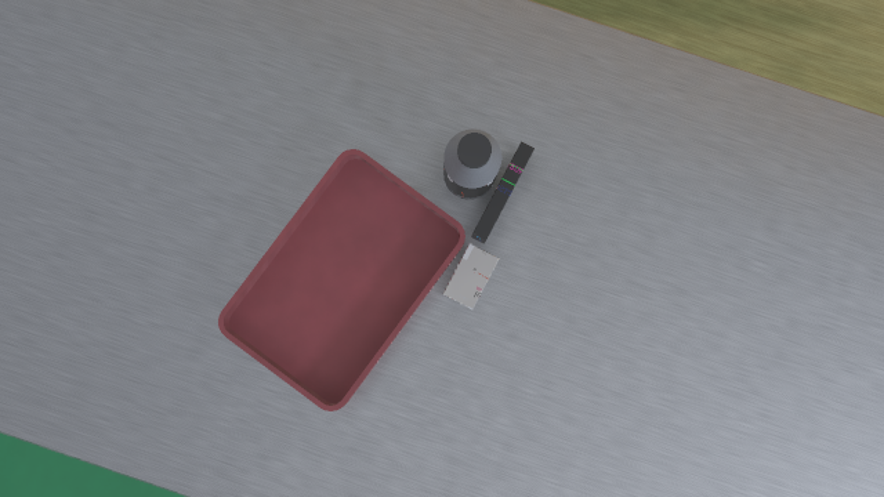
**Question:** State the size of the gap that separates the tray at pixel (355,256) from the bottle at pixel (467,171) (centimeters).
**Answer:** 2.3

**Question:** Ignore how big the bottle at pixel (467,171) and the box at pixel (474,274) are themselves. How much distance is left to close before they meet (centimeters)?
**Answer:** 4.6

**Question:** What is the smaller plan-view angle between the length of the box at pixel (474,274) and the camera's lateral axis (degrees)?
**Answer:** 62

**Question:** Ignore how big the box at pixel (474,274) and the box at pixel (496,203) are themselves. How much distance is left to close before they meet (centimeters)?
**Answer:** 0.7

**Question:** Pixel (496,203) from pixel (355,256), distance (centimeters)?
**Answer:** 15.4

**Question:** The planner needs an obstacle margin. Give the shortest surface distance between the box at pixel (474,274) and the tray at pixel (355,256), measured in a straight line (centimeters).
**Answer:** 0.5

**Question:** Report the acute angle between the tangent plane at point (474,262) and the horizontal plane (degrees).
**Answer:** 0

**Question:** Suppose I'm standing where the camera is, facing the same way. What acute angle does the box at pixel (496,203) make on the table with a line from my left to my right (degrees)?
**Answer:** 62

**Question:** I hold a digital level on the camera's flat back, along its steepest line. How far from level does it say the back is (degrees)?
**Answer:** 4

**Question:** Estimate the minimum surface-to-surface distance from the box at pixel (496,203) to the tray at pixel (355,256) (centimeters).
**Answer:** 0.7

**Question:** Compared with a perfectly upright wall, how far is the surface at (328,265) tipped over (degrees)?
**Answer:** 90

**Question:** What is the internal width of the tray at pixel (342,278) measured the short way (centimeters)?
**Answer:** 14.2

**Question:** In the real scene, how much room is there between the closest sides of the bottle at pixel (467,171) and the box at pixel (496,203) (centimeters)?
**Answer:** 0.5

